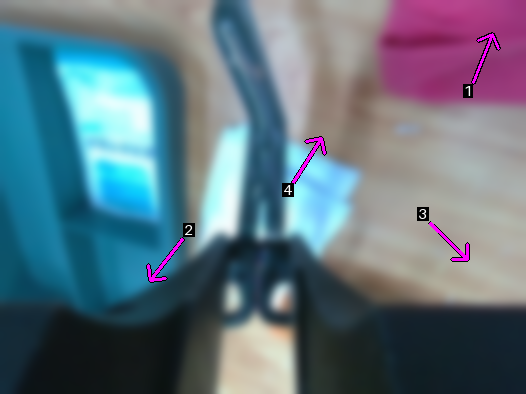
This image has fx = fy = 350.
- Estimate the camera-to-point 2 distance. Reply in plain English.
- It's about 0.254 m away.
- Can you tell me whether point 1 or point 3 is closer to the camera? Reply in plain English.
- Point 1 is closer.
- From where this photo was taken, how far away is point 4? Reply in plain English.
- It's about 0.166 m away.
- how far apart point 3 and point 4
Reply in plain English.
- My estimate is 0.094 m.
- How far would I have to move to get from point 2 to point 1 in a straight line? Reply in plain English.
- It's about 0.239 m.
